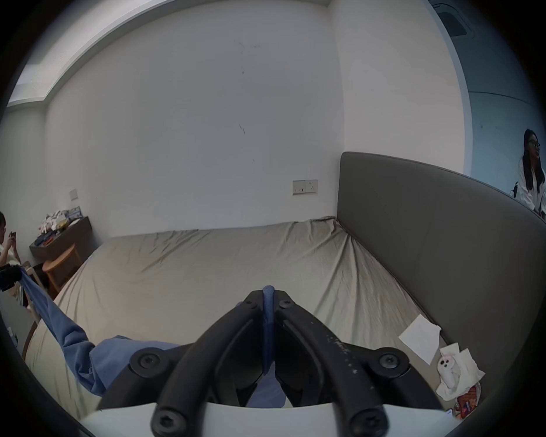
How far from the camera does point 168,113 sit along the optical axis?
0.787 meters

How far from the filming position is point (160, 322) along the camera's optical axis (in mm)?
445

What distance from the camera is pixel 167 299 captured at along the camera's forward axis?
1.815 ft

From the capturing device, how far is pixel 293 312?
3.08 inches

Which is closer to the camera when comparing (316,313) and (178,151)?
(316,313)

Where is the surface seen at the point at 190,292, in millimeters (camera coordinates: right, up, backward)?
(-351, -313, -605)

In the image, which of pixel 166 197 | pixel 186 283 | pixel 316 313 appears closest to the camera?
pixel 316 313

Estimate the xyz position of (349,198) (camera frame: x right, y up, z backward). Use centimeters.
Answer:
(47.9, 12.3, -96.3)

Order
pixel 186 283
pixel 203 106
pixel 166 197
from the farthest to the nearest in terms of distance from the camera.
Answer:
1. pixel 166 197
2. pixel 203 106
3. pixel 186 283

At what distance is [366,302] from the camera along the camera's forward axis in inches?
20.23

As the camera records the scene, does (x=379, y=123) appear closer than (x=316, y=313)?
No

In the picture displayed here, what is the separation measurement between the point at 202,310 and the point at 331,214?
3.470 feet

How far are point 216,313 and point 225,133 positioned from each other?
95.1 cm

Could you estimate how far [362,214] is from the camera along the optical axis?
0.843m

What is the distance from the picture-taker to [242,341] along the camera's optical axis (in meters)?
0.061

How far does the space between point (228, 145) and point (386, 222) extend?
3.177ft

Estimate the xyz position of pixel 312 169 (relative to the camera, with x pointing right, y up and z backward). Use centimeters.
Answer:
(26.9, 32.9, -106.7)

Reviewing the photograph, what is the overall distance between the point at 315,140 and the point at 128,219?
153.6cm

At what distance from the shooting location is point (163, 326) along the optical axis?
43.1 centimetres

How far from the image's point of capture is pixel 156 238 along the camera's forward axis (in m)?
1.016

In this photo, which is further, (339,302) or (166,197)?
(166,197)

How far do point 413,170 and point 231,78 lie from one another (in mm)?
1077
